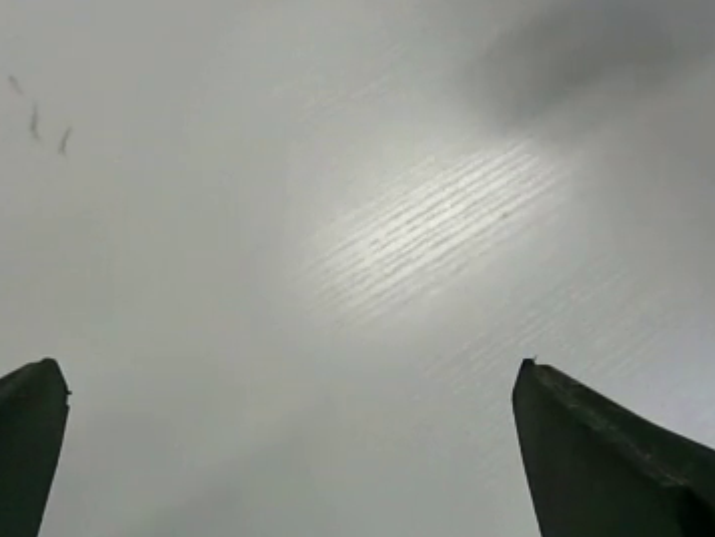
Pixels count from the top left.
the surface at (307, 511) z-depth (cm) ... 37.2
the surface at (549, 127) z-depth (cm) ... 40.1
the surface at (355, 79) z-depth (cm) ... 39.3
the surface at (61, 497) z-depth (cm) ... 36.1
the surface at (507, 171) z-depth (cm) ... 39.7
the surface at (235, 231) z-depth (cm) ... 38.0
